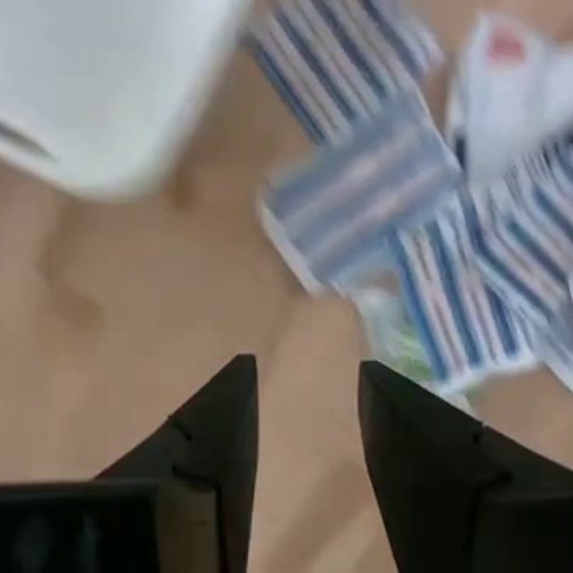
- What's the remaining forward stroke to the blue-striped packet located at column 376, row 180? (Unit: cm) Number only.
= 13.7
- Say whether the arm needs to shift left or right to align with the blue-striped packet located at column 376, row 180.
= right
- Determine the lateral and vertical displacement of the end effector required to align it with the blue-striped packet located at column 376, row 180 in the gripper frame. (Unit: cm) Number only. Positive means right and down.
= 3.9, -2.3
